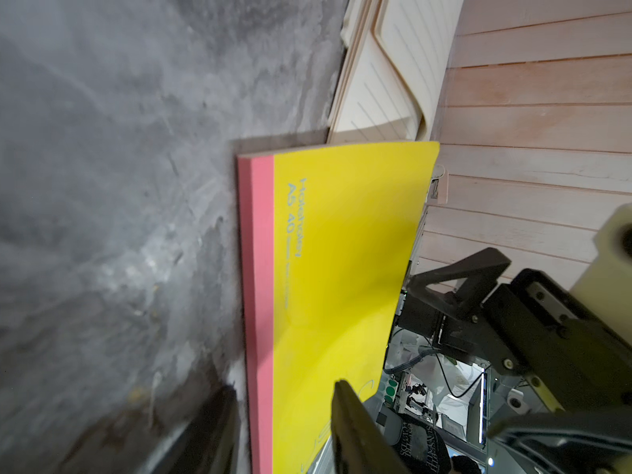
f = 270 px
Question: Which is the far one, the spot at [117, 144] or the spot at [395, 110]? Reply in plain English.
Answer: The spot at [395, 110] is farther.

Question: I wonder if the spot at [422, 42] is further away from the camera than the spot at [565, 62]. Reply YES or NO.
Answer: NO

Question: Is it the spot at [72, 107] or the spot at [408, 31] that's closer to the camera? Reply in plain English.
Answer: The spot at [72, 107] sits closer.

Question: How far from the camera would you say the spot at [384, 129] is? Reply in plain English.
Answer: Roughly 16.1 centimetres from the viewpoint.

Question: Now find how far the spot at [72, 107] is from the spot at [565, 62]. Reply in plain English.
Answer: Straight line: 70.5 centimetres.

